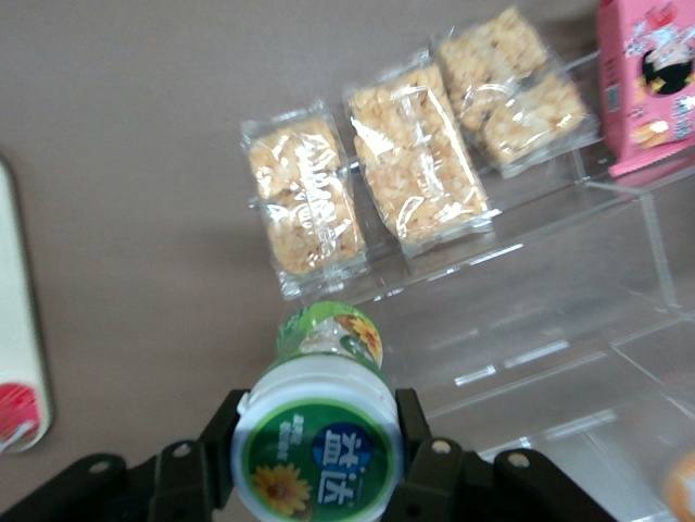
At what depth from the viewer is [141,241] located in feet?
1.109

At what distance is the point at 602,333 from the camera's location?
35.6 cm

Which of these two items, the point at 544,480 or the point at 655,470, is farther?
the point at 655,470

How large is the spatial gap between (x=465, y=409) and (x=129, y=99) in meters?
0.375

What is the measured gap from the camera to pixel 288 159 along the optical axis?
0.894ft

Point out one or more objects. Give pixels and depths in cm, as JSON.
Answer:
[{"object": "green gum", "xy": [317, 455], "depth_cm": 12.3}]

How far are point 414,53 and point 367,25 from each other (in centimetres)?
4.0

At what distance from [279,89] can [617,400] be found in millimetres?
388

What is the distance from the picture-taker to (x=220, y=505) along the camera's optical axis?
0.114m

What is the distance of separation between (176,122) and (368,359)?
259 millimetres

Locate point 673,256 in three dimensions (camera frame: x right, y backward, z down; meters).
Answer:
(0.265, -0.342, -0.005)

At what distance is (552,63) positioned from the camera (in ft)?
0.895

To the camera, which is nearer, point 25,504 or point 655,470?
point 25,504

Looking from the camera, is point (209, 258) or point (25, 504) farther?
point (209, 258)

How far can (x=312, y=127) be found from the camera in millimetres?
276

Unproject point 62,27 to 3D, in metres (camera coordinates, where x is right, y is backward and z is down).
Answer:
(-0.212, -0.303, -0.171)

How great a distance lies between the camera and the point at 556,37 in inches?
12.04

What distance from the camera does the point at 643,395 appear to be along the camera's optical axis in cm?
36.7
